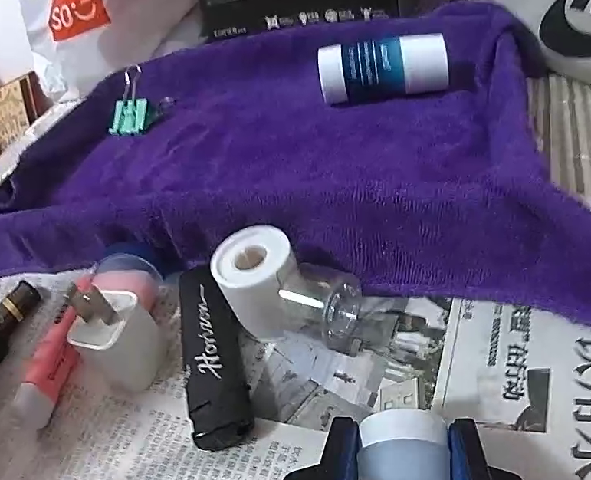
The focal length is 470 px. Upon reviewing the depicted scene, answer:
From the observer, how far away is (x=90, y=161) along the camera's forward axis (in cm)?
33.7

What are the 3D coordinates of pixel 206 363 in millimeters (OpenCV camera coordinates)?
(-31, 41, 155)

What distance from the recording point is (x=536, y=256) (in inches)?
5.39

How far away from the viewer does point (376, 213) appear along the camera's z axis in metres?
0.16

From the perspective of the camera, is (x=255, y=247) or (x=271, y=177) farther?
(x=271, y=177)

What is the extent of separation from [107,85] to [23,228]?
0.646 feet

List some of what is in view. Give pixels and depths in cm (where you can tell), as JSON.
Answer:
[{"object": "white roll", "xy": [253, 286], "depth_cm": 15.3}, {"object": "white charger plug", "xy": [119, 340], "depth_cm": 15.7}, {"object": "clear cap", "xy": [333, 305]}, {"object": "black case", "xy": [215, 366], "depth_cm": 15.4}, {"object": "white lid", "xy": [400, 470], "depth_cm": 9.3}]

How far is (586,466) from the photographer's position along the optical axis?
101mm

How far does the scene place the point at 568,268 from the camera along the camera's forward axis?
0.13m

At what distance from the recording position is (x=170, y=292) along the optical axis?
20.7cm

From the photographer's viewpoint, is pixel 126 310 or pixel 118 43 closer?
pixel 126 310

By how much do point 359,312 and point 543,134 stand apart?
0.496ft

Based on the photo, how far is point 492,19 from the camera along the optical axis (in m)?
0.26

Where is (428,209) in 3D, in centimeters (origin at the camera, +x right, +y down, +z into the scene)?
(4.2, -1.0, 14.8)

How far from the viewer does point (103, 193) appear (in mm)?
289

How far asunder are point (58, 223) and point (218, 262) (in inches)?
4.39

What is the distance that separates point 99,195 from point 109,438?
17.6 centimetres

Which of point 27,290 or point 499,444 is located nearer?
point 499,444
